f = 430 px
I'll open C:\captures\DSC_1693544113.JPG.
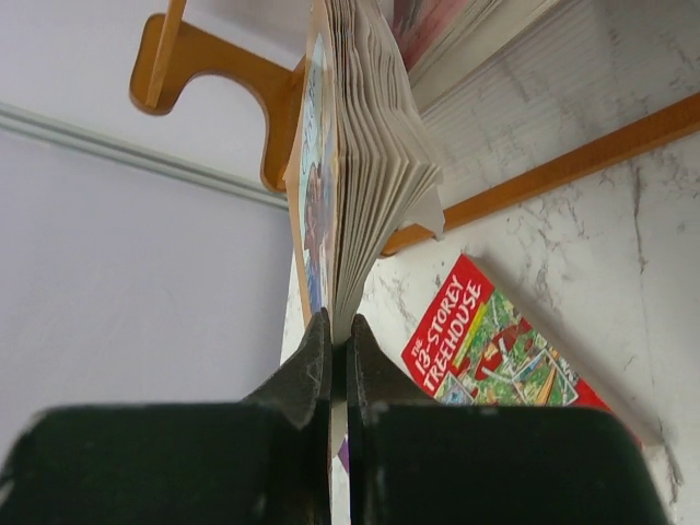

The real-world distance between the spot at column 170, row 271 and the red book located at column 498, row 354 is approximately 58.3 centimeters.
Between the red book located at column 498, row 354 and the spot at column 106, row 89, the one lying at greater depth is the spot at column 106, row 89.
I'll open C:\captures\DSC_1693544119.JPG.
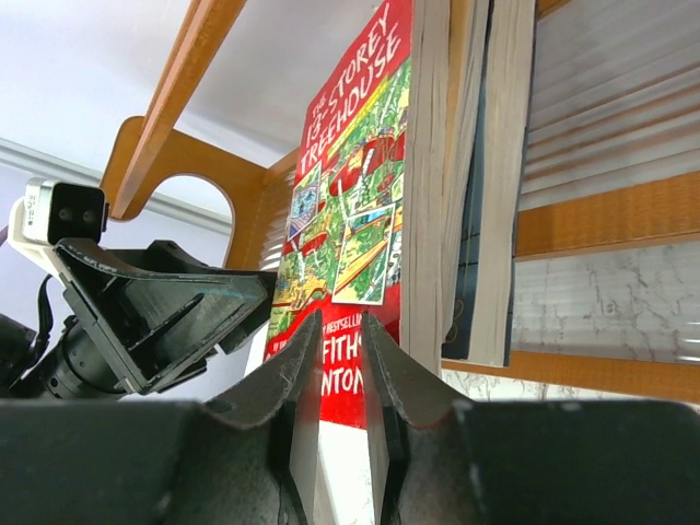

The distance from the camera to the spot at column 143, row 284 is 24.0 centimeters.
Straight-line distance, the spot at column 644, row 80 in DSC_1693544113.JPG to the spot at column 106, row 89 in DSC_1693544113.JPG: 61.9 centimeters.
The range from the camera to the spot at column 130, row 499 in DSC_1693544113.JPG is 3.0 centimeters.
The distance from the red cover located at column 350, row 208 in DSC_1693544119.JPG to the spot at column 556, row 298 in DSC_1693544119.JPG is 21.3 centimeters.
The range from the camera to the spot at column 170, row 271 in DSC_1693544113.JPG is 73.0 centimeters.
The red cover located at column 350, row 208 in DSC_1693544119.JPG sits 18.9 centimeters from the camera.
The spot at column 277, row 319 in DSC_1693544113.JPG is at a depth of 81.4 centimeters.
